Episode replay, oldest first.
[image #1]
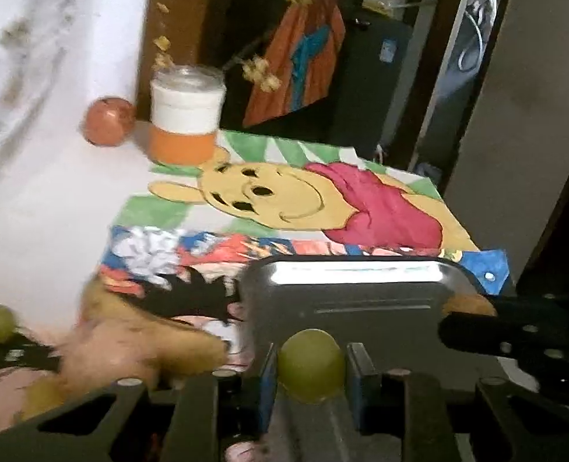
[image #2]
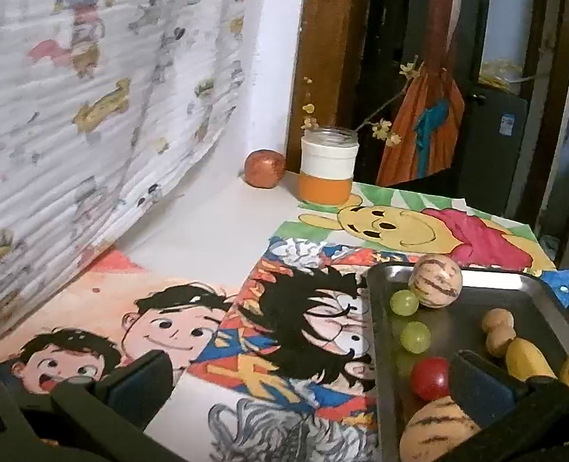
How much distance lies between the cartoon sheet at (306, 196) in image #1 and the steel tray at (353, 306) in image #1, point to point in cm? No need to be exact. 19
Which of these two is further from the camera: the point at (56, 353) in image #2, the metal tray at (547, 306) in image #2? metal tray at (547, 306) in image #2
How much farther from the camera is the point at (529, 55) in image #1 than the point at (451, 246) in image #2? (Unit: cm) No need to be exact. 64
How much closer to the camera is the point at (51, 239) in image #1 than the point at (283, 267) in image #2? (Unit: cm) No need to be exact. 12
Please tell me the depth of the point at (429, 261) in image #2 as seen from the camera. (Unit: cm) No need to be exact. 38
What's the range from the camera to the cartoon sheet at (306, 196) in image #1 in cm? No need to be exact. 49
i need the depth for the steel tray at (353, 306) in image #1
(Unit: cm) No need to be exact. 33
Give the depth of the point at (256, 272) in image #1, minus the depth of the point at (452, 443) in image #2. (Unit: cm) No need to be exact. 15
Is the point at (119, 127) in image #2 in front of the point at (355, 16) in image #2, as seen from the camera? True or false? True.
